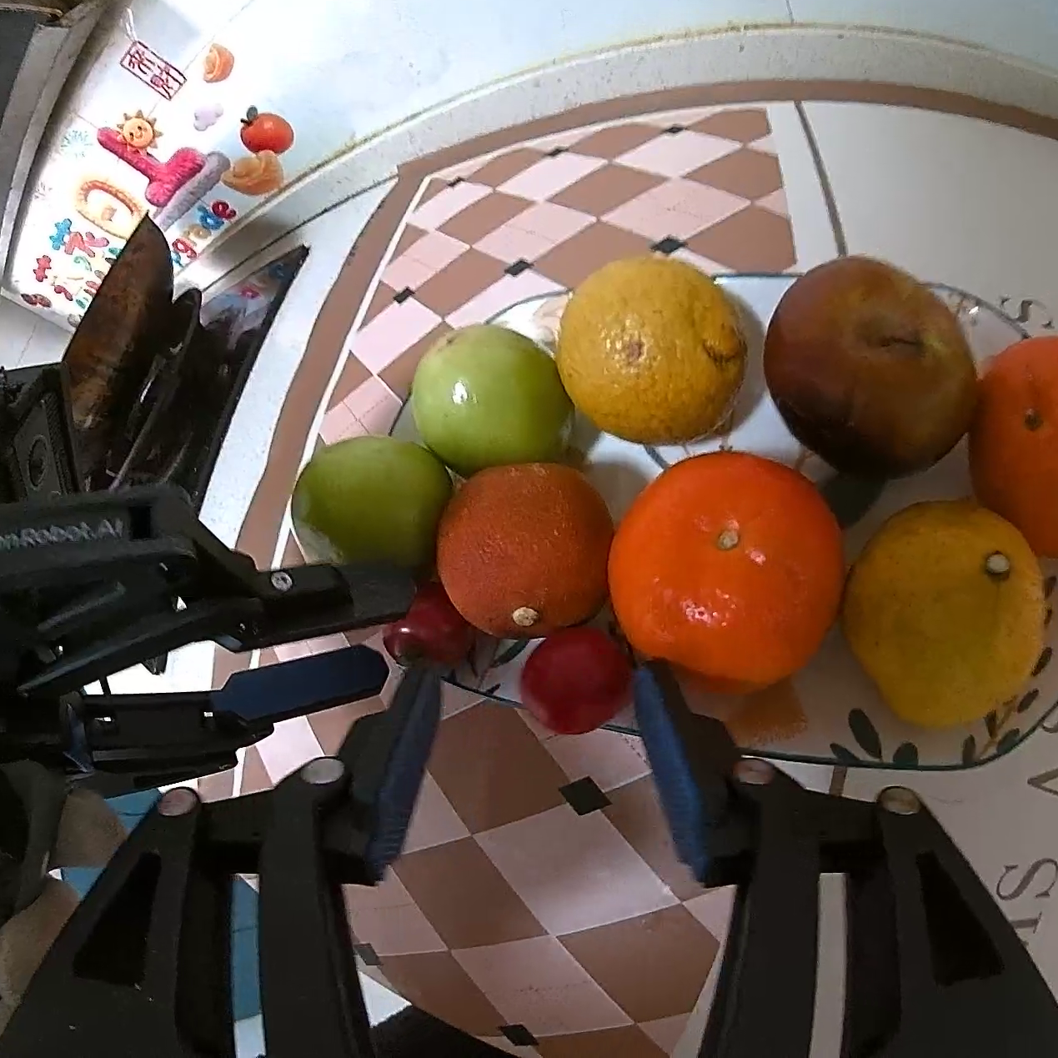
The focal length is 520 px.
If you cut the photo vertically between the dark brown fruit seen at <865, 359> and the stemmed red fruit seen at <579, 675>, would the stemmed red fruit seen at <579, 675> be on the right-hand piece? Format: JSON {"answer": "no"}
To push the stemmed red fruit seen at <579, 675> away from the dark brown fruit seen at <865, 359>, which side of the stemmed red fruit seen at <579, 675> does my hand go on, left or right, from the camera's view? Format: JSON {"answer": "right"}
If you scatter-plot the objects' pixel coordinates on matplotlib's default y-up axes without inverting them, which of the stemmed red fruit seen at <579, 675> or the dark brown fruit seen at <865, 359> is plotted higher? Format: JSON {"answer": "the stemmed red fruit"}
